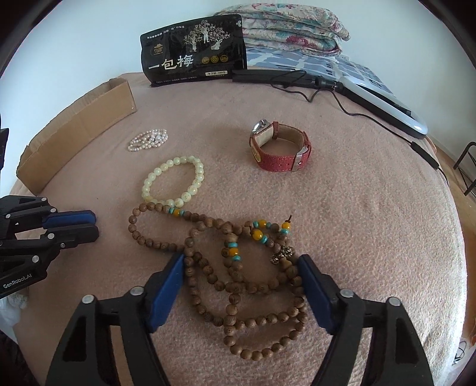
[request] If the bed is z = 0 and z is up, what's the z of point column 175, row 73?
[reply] ~0.026 meters
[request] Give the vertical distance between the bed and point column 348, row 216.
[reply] ~0.000 meters
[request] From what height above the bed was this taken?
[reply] ~0.115 meters
